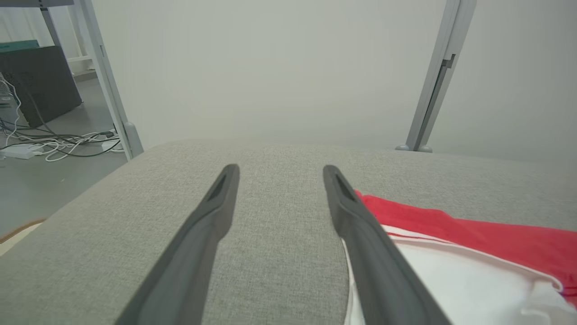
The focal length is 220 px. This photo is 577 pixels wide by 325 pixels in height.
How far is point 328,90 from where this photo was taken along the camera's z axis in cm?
65.1

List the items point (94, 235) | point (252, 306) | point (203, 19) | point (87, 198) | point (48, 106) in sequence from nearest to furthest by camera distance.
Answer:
point (252, 306) → point (94, 235) → point (87, 198) → point (203, 19) → point (48, 106)

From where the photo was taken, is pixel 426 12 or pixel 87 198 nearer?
pixel 87 198

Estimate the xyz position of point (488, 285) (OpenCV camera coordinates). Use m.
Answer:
(0.164, 0.108, 0.172)

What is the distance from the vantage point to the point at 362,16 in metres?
0.546

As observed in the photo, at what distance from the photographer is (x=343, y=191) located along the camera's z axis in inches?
3.47

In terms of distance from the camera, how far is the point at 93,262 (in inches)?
7.75

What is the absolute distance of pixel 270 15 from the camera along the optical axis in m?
0.582

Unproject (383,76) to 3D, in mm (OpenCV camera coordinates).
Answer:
(261, -215, 607)

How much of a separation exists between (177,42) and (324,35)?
44.2 cm

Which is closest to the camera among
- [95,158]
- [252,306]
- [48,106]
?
[252,306]

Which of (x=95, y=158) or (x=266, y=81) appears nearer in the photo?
(x=266, y=81)

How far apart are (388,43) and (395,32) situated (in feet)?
0.087

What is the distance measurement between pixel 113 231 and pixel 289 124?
0.565 meters

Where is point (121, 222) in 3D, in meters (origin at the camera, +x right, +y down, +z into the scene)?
(-0.187, 0.077, 0.241)

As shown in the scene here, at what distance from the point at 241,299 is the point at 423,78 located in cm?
66.6

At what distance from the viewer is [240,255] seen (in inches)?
7.87

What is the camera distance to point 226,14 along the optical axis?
0.599 m

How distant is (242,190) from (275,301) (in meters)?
0.144

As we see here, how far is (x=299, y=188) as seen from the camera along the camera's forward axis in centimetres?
28.8

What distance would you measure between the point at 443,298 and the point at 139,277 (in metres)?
0.247

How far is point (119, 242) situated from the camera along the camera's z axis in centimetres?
21.6

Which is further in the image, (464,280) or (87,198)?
(87,198)
